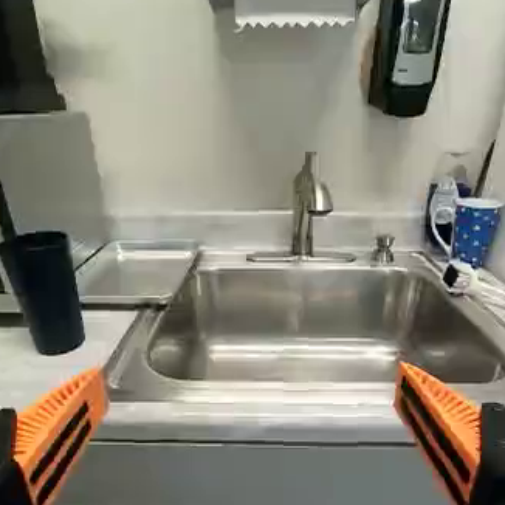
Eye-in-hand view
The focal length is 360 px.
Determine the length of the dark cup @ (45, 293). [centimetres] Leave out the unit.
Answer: 17.4
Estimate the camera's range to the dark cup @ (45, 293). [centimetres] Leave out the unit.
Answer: 47.5
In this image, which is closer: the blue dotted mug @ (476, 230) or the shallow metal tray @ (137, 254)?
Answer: blue dotted mug
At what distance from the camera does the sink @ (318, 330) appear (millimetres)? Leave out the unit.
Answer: 828
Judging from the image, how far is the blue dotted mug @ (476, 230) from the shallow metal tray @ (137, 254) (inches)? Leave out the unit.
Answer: 28.9
